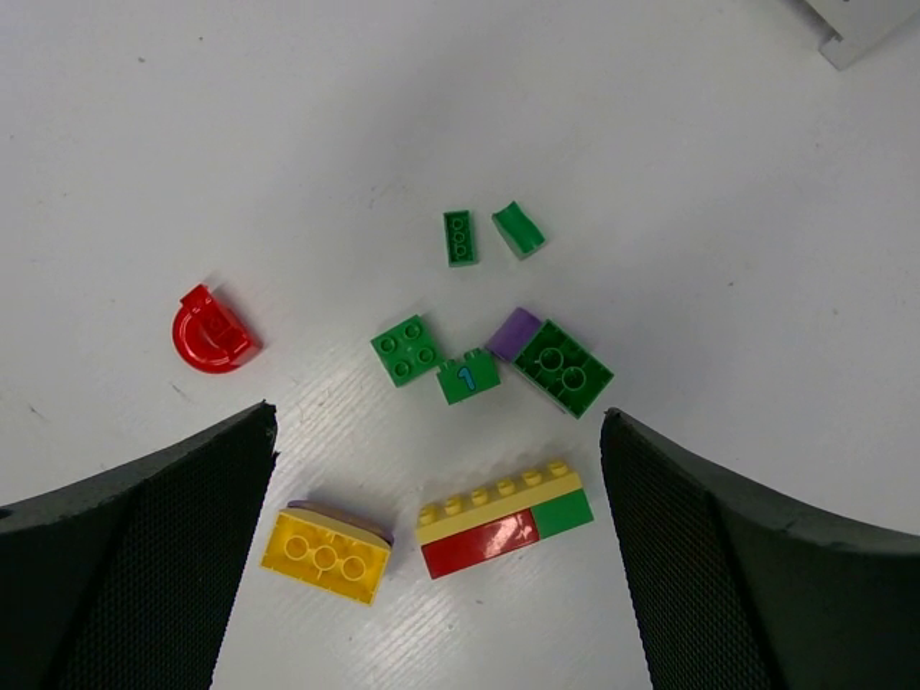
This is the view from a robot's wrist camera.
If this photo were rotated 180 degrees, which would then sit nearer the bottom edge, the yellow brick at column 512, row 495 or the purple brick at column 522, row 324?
the purple brick
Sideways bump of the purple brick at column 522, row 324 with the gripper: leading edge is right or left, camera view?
right
